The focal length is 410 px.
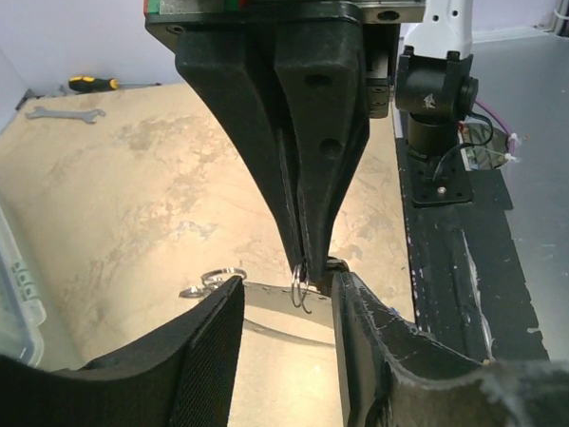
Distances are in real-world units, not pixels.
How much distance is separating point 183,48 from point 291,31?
3.0 centimetres

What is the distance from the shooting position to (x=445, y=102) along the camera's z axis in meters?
0.419

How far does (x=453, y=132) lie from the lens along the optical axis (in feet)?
1.539

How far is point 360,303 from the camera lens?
4.37 inches

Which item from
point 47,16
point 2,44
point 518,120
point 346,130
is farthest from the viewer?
point 2,44

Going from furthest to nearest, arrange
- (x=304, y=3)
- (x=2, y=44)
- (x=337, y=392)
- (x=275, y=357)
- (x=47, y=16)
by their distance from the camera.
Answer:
1. (x=2, y=44)
2. (x=47, y=16)
3. (x=275, y=357)
4. (x=337, y=392)
5. (x=304, y=3)

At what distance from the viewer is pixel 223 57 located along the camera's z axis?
0.360 feet

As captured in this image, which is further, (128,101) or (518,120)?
(128,101)

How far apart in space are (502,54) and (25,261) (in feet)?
2.333

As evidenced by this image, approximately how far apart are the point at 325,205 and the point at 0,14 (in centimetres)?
89.5

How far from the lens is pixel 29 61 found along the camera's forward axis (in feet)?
2.799

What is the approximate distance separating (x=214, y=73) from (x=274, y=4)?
0.024m

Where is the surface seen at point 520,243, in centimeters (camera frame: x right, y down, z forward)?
(25.4, 3.3, 41.9)

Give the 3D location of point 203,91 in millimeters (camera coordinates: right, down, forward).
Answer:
(-23, -36, 122)

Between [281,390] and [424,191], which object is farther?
[424,191]

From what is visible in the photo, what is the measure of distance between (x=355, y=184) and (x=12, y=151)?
23.77 inches

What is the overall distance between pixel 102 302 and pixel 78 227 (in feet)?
0.466

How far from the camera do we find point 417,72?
0.422 meters

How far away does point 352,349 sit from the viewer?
0.365ft

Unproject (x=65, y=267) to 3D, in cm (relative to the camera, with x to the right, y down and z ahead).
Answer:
(-27.9, 6.9, 54.1)

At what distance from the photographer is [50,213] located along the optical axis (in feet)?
2.015

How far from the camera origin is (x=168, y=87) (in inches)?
30.68

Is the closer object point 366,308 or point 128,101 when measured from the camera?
point 366,308
